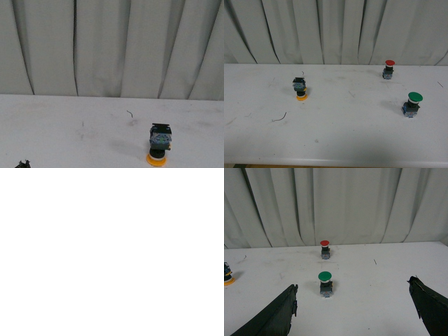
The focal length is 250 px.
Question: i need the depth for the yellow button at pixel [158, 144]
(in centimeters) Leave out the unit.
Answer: 43.7

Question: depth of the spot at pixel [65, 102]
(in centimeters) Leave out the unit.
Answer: 66.2

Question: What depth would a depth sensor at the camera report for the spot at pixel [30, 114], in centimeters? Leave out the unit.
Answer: 60.2

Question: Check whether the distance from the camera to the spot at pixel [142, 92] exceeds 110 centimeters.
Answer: No.

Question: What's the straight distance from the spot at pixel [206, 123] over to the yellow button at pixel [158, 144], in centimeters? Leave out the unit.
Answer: 22.6

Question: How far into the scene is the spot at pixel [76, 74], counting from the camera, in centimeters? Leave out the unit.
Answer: 66.2

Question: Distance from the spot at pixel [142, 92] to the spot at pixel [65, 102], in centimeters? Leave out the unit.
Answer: 20.7

